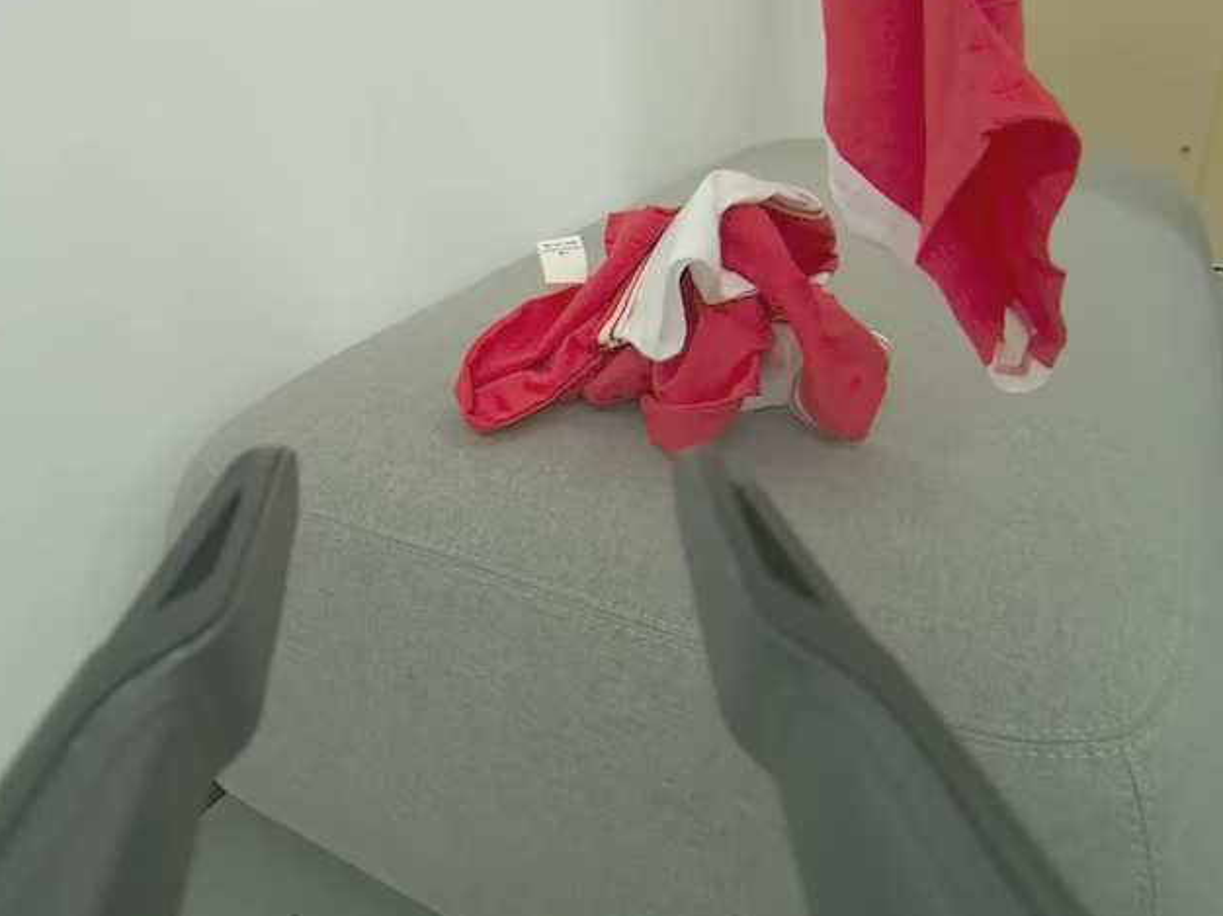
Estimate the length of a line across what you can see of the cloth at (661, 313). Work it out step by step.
Real size: about 17.4 cm
Edge pixels: (494, 324), (837, 302)
Size in pixels = sqrt((837 - 494)^2 + (324 - 302)^2) = 344 px
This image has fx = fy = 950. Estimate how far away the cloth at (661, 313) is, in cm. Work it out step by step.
Depth = focal length * real size / size in pixels = 950 * 17.4 / 344 = 48.1 cm
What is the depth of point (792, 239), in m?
0.46
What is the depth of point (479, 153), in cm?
81.9
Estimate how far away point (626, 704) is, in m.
0.39
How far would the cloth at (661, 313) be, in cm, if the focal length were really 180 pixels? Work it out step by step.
Depth = focal length * real size / size in pixels = 180 * 17.4 / 344 = 9.1 cm
